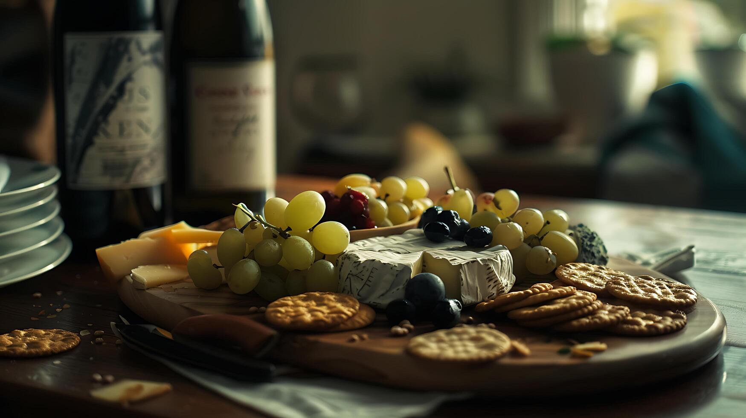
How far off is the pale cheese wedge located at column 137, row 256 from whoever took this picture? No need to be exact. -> The pale cheese wedge located at column 137, row 256 has a depth from the camera of 78 cm.
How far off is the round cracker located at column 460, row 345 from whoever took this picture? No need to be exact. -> The round cracker located at column 460, row 345 has a depth from the camera of 62 cm.
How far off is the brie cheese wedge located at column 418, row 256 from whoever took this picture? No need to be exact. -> The brie cheese wedge located at column 418, row 256 has a depth from the camera of 72 cm.
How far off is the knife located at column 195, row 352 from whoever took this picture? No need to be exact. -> The knife located at column 195, row 352 has a depth from the camera of 64 cm.
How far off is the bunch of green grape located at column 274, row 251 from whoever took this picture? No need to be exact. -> The bunch of green grape located at column 274, row 251 has a depth from the camera of 73 cm.
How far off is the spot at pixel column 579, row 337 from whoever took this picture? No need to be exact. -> The spot at pixel column 579, row 337 has a depth from the camera of 66 cm.
